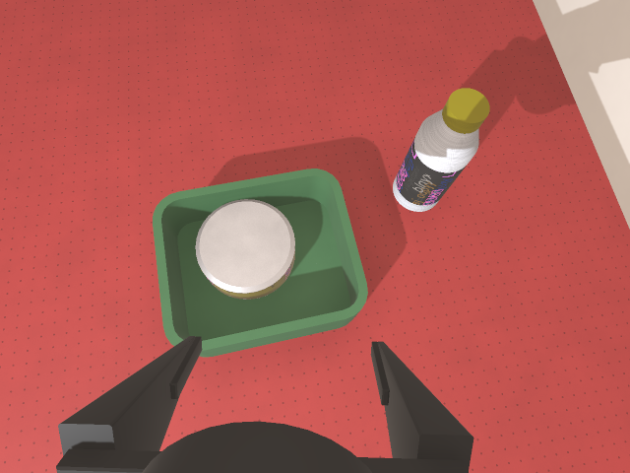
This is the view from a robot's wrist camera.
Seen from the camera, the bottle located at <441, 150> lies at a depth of 322 mm.
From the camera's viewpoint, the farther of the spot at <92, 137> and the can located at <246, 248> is the spot at <92, 137>.
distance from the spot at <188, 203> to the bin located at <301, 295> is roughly 128 mm
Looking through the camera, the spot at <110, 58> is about 461 mm away.
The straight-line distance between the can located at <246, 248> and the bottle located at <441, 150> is 176 mm.
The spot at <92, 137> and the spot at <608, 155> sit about 680 mm from each other.
